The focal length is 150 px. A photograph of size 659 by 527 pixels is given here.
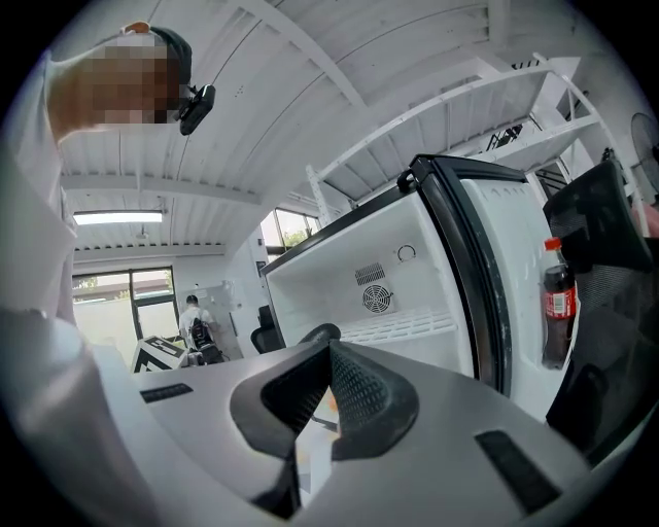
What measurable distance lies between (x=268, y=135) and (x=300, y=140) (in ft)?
1.265

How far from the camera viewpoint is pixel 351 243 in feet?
1.027

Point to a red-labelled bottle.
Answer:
[558, 300]

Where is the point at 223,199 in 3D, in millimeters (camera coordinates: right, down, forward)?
(-1471, -907, 1820)

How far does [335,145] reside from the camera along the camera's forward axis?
1.735m

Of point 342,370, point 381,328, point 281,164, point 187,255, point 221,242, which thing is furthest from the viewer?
point 221,242

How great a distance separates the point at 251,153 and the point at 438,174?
6.966ft

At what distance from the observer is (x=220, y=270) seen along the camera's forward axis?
306.9 cm

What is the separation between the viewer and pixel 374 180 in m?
1.169

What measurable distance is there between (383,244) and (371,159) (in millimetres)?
844

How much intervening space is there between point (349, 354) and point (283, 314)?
13.30 inches

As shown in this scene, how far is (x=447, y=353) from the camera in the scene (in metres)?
0.316

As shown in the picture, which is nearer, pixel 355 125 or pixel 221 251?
pixel 355 125

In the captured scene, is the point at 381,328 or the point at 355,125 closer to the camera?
the point at 381,328

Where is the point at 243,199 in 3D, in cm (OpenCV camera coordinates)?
(-130.0, -98.2, 206.1)

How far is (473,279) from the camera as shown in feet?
0.424

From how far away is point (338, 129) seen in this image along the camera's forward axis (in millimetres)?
1503

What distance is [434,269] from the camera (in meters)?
0.341
